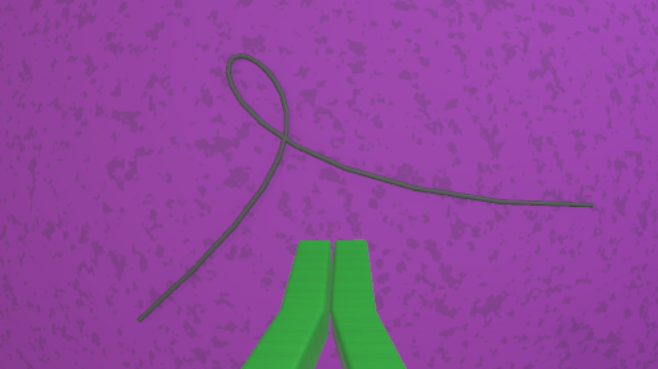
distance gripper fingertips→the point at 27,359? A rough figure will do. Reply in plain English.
35 centimeters from the fingertips.
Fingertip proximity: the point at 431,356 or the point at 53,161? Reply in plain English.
Should be the point at 431,356.
